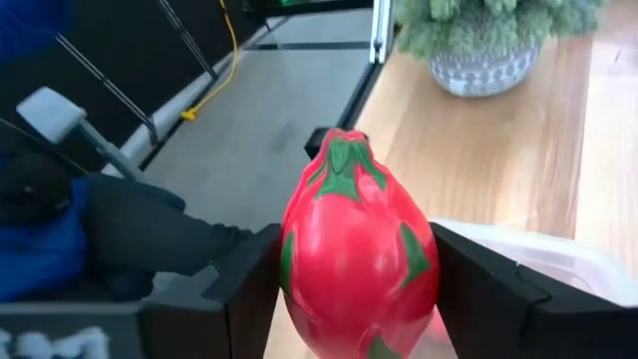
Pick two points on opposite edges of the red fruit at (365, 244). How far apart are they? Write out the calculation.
Real span ≈ 4.2 cm
Edges: (282, 244), (435, 244)
Apparent span = 435 − 282 = 153 px
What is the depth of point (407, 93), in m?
0.324
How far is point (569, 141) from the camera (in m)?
0.240
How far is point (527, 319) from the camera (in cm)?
5.8
